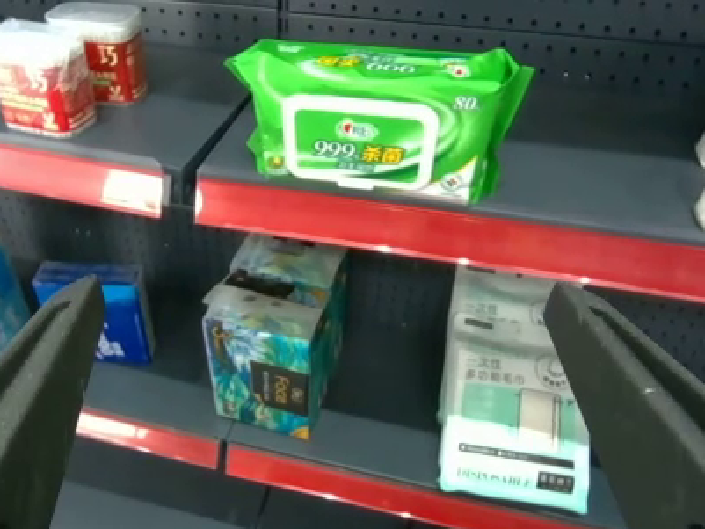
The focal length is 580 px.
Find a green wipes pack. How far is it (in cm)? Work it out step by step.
Pixel: (382, 116)
Endpoints: (257, 116), (506, 126)
Size in the image = sqrt((506 - 257)^2 + (126 - 116)^2) = 249 px
Actual size: about 18.6 cm
Depth = focal length * actual size / size in the image = 580 * 18.6 / 249 = 43.3 cm
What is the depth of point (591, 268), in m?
0.45
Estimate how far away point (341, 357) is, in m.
0.88
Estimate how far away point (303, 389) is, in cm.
69.4
